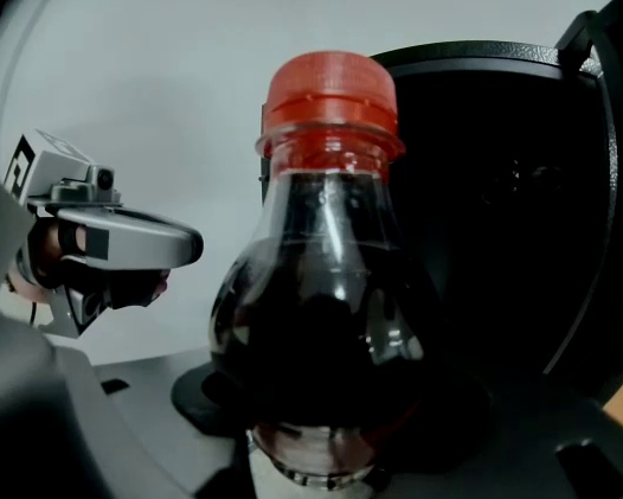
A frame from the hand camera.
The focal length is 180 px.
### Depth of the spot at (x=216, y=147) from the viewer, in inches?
11.0 inches

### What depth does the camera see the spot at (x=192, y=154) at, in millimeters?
285 millimeters

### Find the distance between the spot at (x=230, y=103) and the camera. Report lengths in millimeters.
290 millimeters

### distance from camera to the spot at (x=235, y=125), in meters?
0.280 meters

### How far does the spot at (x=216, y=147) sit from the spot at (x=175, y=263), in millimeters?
268 millimeters

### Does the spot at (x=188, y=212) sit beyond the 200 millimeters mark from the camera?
yes

